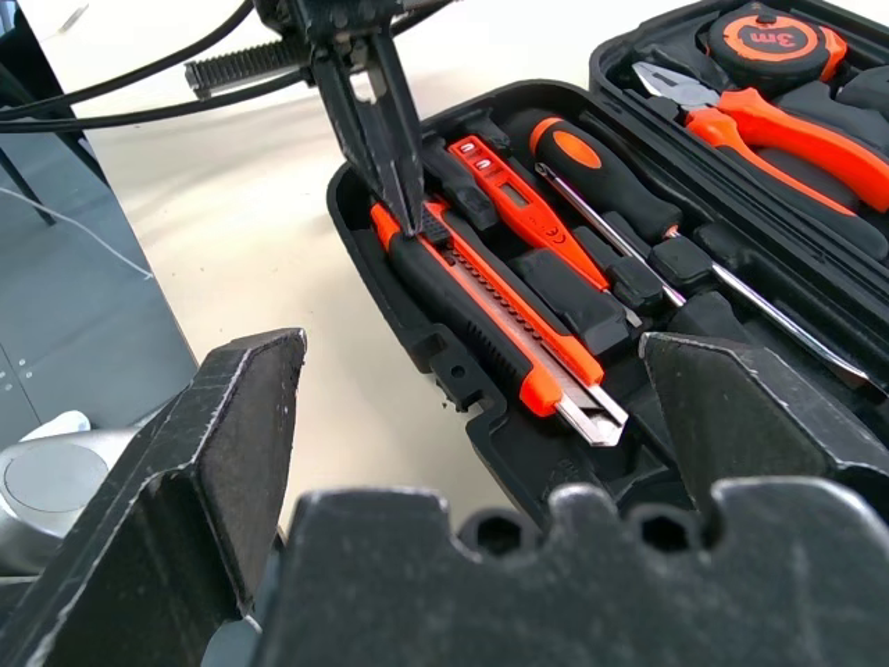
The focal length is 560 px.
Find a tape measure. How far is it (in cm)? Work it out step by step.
Position in the image: (773, 52)
Endpoints: (710, 29), (832, 75)
Size in pixels = sqrt((832 - 710)**2 + (75 - 29)**2) = 130 px
True size ~ 6.3 cm
Depth = focal length * true size / size in pixels = 560 * 6.3 / 130 = 27.1 cm
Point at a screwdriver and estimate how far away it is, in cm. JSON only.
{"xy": [459, 278], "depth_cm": 20.9}
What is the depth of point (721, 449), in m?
0.078
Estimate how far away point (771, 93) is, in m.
0.267
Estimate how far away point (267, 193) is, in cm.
28.6
